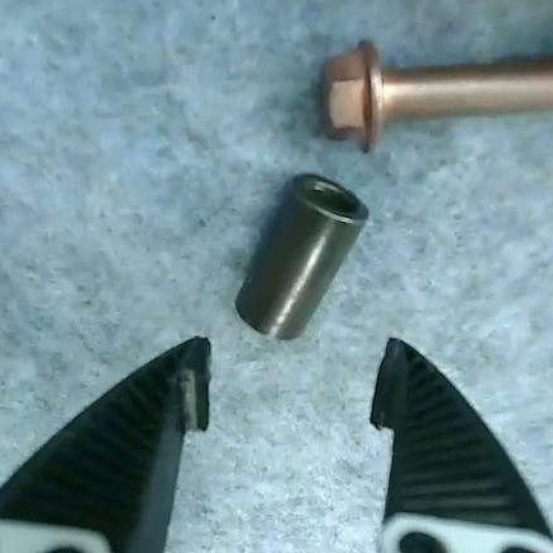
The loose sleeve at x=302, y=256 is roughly 19 millimeters across.
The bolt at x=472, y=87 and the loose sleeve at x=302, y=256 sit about 48 millimeters from each other.
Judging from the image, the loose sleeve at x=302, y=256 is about 40 millimeters long.
